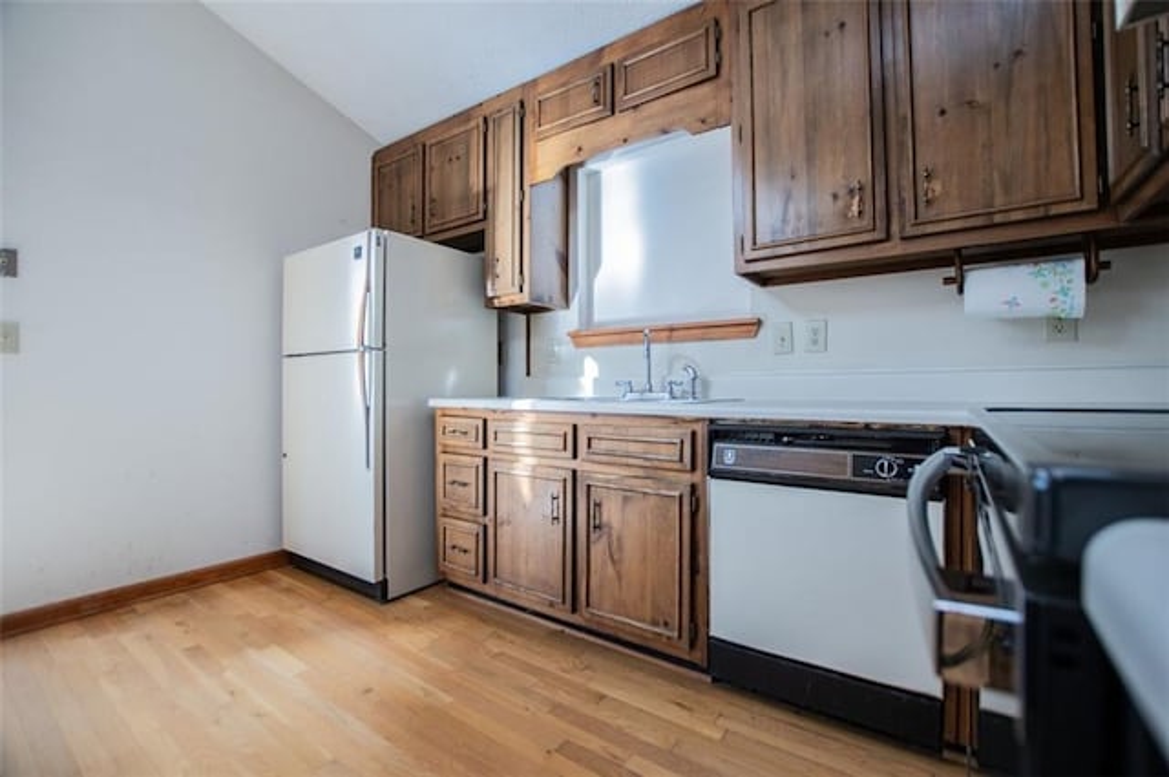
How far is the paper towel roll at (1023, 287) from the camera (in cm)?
154.8
